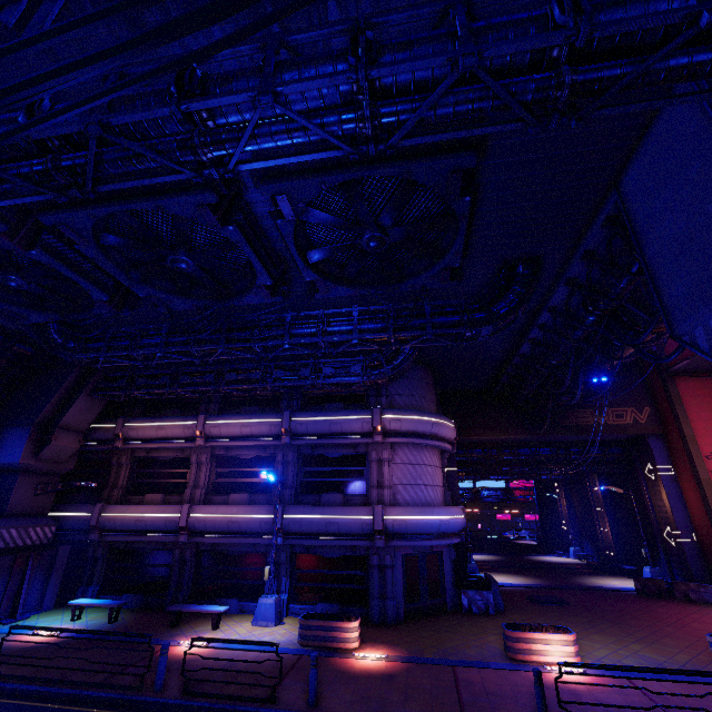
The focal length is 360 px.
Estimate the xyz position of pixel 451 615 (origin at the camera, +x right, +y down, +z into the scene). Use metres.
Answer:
(4.44, 12.12, 16.61)

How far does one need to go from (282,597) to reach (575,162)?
65.0 ft

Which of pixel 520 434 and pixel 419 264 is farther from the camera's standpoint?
pixel 520 434

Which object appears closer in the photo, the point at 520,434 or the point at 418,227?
the point at 418,227

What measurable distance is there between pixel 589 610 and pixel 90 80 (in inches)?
1022

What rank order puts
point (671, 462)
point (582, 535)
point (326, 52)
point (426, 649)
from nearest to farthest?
point (326, 52)
point (426, 649)
point (671, 462)
point (582, 535)

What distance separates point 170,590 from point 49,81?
2200 centimetres

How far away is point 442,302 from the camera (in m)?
12.3

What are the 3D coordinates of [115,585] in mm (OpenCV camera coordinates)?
(-12421, 11848, 18359)

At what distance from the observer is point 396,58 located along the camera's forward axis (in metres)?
4.68

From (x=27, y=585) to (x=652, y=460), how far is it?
35.6 m

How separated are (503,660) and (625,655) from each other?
14.4 ft

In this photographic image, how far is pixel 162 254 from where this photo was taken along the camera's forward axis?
11.1 m

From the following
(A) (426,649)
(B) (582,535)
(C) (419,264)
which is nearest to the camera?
(C) (419,264)

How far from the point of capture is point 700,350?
7.55 meters

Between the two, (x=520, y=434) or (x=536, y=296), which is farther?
(x=520, y=434)

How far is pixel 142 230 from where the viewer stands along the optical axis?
987 centimetres

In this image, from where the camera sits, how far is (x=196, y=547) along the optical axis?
711 inches

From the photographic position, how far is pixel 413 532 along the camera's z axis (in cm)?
1636

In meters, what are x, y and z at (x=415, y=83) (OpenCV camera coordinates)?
(0.81, -3.71, 4.86)

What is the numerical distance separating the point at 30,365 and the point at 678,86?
26.3 meters

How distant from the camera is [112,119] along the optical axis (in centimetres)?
488

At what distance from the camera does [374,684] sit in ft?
33.2
